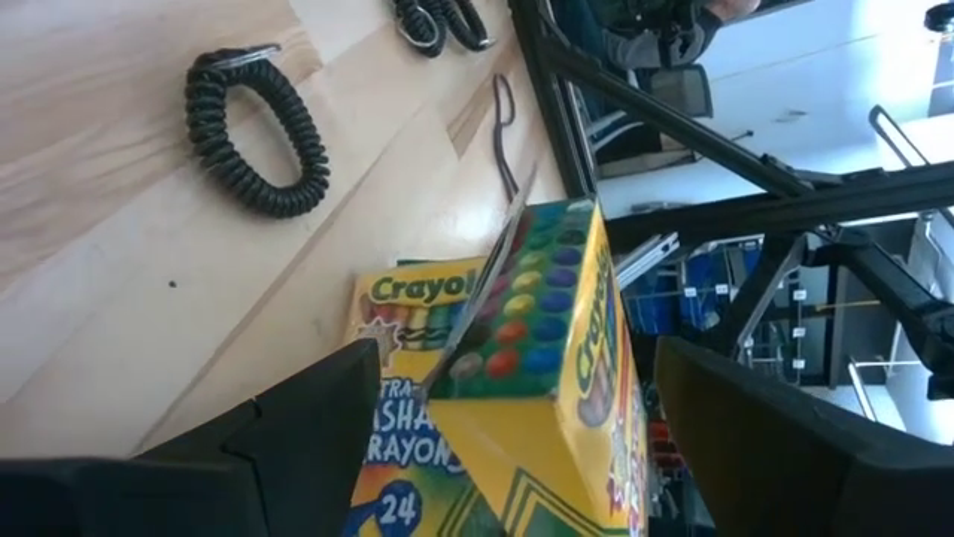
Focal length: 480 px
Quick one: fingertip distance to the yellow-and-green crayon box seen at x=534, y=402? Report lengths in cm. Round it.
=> 2
